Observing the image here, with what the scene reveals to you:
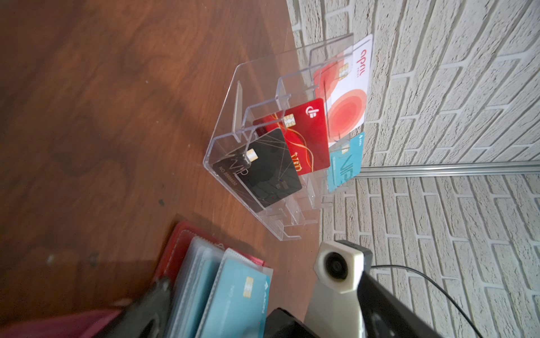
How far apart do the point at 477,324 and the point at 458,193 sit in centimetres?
38.0

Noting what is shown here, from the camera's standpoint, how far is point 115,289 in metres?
0.079

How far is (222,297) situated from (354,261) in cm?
10.4

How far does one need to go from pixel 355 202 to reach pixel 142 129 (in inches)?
33.07

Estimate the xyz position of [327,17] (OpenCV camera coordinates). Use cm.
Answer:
(12.5, -29.6, 37.8)

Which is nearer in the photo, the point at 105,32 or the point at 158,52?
the point at 105,32

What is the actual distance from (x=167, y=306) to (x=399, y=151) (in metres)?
0.831

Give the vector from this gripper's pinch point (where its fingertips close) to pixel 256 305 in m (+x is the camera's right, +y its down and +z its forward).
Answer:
(-0.005, 0.031, 0.035)

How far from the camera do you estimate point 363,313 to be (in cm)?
8.8

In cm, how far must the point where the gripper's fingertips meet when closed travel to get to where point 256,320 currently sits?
5.2

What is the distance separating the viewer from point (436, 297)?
0.592 m

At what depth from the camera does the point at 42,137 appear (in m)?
0.061

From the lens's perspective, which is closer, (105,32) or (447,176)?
(105,32)

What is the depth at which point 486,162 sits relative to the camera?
68.3 cm

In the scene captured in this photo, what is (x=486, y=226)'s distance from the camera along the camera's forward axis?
624 millimetres

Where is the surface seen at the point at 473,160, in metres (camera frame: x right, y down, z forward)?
(0.750, -0.055, 0.681)

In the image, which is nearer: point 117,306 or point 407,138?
point 117,306

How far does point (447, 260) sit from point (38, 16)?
3.037 ft

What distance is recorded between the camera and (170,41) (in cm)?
10.8

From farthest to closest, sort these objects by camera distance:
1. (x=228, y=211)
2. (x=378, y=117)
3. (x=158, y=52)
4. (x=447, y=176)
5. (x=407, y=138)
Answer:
(x=447, y=176) → (x=407, y=138) → (x=378, y=117) → (x=228, y=211) → (x=158, y=52)

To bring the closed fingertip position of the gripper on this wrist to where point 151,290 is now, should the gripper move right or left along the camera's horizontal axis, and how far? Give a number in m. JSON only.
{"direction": "left", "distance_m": 0.048}

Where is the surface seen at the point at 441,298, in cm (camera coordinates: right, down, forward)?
(55.0, 35.3, 58.6)

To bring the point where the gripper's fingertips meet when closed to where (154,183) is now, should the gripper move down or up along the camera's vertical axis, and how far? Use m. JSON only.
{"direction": "up", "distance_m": 0.047}

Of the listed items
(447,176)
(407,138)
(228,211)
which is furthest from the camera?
(447,176)

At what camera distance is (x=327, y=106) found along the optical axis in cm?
17.1

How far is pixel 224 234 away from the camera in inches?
5.97

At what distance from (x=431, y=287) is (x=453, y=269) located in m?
0.089
